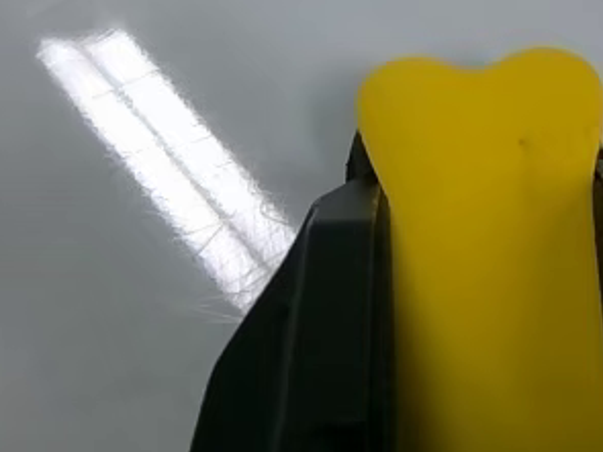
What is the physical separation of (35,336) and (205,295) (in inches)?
0.91

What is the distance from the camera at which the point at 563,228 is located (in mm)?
88

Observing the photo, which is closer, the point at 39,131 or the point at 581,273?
the point at 581,273

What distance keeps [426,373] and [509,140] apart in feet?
0.092

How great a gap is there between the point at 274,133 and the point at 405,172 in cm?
3.2

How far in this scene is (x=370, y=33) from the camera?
4.67 inches

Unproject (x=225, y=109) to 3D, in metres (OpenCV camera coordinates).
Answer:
(-0.011, -0.017, 0.121)

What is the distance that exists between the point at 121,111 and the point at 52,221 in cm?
1.8

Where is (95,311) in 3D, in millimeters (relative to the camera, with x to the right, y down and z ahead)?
(-28, 11, 117)

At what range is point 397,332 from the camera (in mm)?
88

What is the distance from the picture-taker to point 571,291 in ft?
0.283

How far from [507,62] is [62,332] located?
70 millimetres

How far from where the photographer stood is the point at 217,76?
12.1 cm

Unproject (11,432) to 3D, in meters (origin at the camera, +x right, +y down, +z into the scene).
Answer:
(-0.037, 0.027, 0.115)

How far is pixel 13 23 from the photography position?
0.125m

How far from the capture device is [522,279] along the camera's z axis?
0.087 metres

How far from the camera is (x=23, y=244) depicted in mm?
120

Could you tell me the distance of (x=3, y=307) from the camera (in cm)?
11.8
